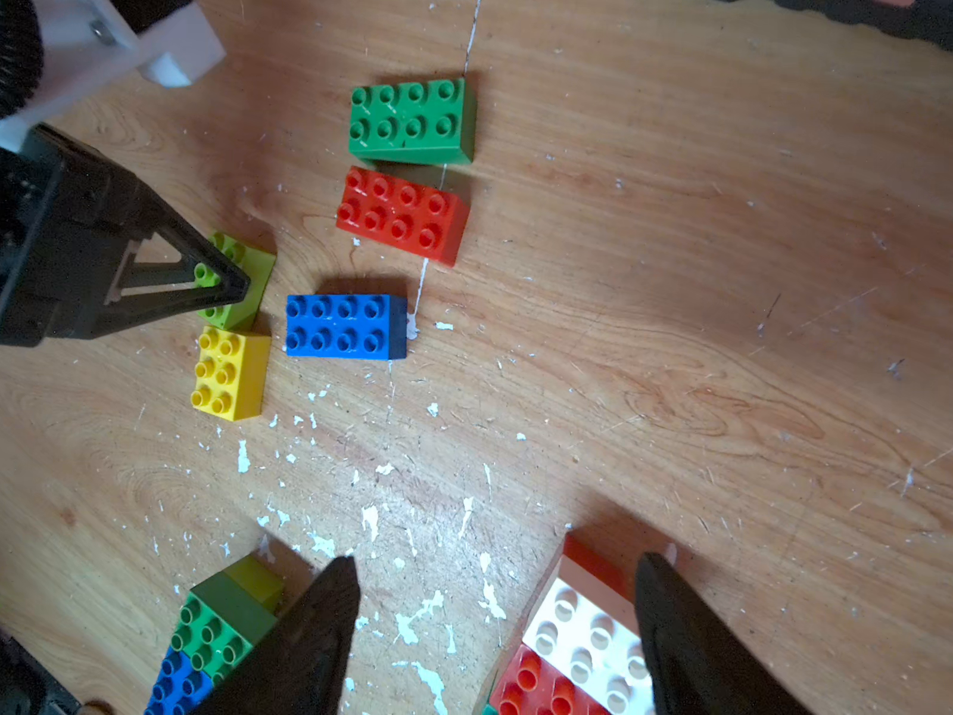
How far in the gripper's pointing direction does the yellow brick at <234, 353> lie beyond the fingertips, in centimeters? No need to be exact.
roughly 15 cm
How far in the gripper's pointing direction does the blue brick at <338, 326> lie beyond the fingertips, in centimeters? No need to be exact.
roughly 14 cm
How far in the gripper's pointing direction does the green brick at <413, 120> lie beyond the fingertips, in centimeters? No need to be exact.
roughly 16 cm
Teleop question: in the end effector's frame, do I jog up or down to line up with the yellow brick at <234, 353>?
down
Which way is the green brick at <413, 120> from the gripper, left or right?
left
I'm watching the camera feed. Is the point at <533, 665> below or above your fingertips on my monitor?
below
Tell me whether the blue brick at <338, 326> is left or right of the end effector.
left
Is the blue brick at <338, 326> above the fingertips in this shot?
yes
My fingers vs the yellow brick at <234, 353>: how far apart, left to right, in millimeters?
left 160 mm
